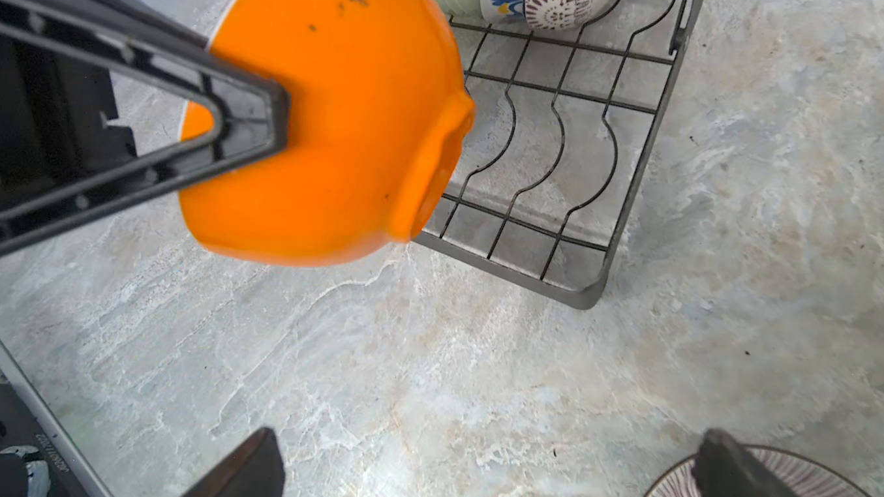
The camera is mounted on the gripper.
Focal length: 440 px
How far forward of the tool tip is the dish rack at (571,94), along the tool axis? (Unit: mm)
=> 261 millimeters
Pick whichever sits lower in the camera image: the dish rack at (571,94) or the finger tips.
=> the finger tips
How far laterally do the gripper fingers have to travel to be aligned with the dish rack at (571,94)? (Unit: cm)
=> 5.4 centimeters to the right
